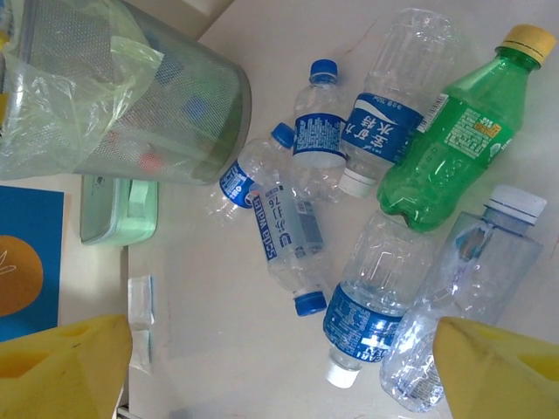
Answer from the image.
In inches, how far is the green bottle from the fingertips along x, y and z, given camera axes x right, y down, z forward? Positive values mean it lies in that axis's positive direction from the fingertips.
[5.3, -3.8, 5.5]

